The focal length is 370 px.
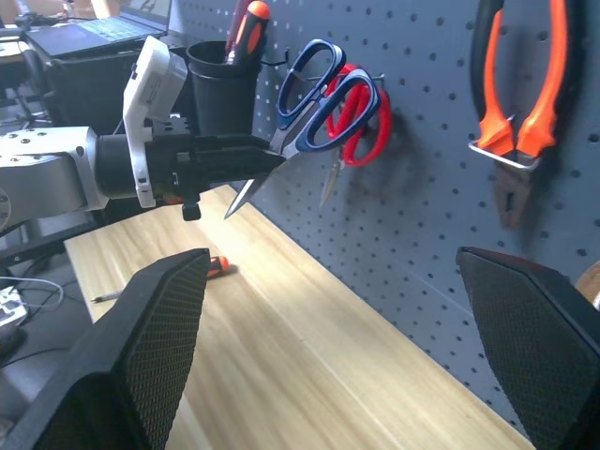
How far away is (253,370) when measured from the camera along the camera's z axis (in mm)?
388

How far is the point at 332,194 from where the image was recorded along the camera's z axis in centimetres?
43.3

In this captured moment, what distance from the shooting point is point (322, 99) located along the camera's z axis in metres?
0.293

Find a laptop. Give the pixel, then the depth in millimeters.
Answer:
[90, 28], 836 millimeters

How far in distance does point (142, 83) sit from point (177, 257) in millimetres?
181

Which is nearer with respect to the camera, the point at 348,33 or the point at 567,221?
the point at 567,221

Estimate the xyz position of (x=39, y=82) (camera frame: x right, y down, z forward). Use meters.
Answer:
(-0.502, -0.281, 0.715)

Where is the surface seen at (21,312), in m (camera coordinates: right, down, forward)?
(-0.951, 0.304, 1.263)

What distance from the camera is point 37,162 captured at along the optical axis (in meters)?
0.233

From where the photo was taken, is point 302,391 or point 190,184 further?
point 302,391

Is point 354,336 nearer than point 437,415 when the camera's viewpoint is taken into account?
No

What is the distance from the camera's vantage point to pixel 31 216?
24.6cm

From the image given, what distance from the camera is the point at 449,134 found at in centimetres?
28.0

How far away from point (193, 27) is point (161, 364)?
0.635m

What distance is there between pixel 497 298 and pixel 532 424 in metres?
0.025

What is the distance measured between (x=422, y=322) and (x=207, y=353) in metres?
0.234

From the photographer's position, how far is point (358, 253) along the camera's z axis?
0.433 metres

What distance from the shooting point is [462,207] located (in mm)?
295

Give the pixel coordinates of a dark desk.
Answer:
(84, 70)
